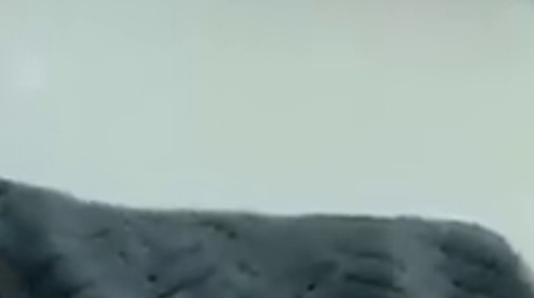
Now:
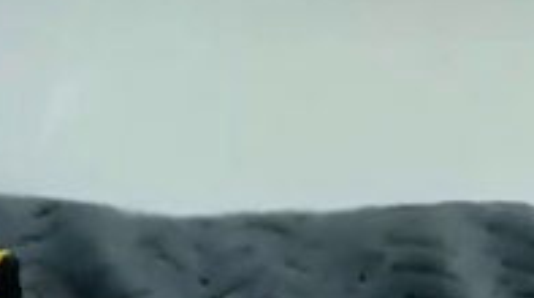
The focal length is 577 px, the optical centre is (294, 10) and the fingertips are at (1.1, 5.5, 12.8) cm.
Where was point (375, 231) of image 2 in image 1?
[325, 240]
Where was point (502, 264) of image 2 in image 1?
[453, 283]
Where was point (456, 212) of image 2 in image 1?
[408, 228]
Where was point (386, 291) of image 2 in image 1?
out of view
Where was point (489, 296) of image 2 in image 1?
out of view
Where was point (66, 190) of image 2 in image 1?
[18, 173]
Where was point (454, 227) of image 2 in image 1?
[405, 242]
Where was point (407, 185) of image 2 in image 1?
[358, 197]
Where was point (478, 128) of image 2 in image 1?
[434, 145]
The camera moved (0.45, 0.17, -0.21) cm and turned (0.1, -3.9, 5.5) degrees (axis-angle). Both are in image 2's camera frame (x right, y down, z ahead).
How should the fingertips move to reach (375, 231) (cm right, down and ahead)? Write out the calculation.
Match in image 1: (325, 240)
Lens distortion: too large to triangulate
Estimated depth ≈ 23.9 cm
Right of the camera ≈ 3.6 cm
Down from the camera ≈ 9.7 cm
Offset = (right, down, depth) − fingertips = (3.6, 9.7, 23.9) − (1.1, 5.5, 12.8) = (2.5, 4.2, 11.1) cm
Between the fingers? no
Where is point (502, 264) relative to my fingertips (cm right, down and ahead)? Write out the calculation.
Match in image 1: (453, 283)
Lens distortion: too large to triangulate
Estimated depth ≈ 20.3 cm
Right of the camera ≈ 8.3 cm
Down from the camera ≈ 10.1 cm
Offset = (right, down, depth) − fingertips = (8.3, 10.1, 20.3) − (1.1, 5.5, 12.8) = (7.2, 4.6, 7.5) cm
Between the fingers? no
